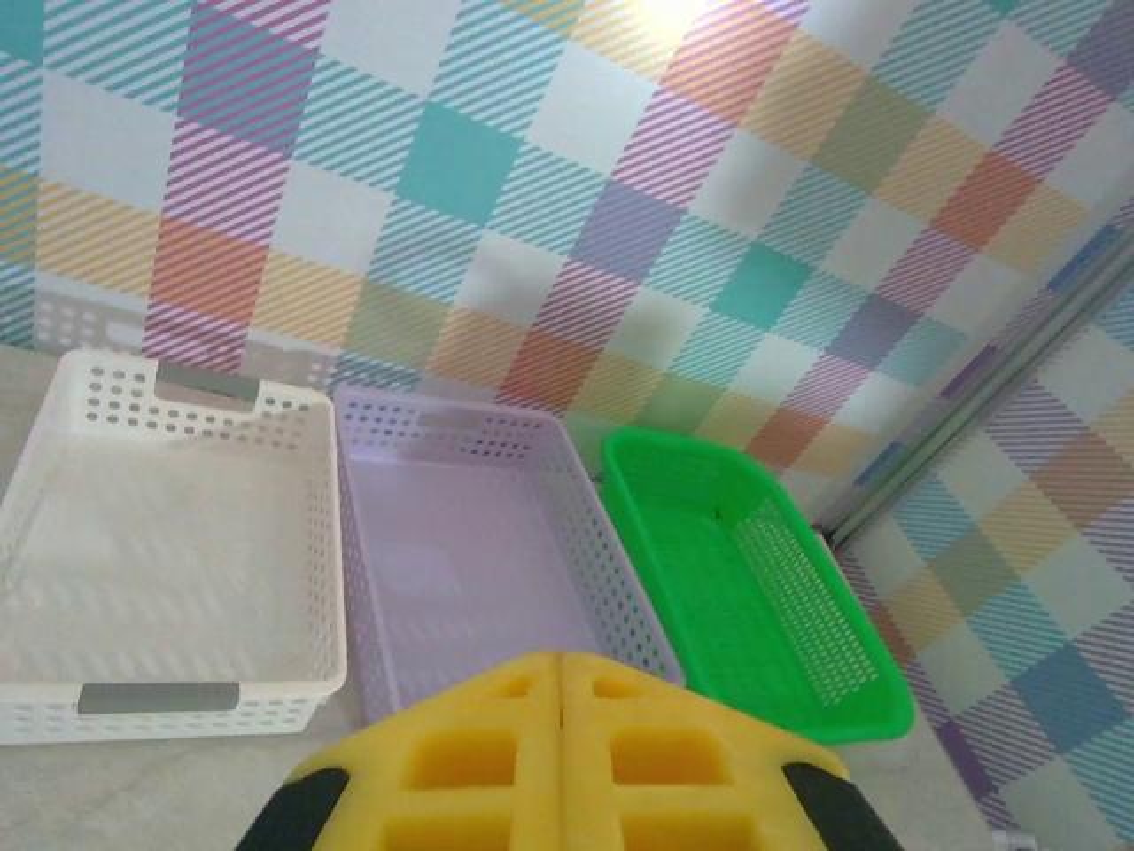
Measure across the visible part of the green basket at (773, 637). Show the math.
Real span ~ 37.1 cm
Edge pixels: (643, 429), (833, 742)
Span in pixels = sqrt((833 - 643)**2 + (742 - 429)**2) = 366 px
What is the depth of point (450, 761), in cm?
7.3
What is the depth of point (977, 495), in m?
0.905
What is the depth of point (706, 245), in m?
0.705
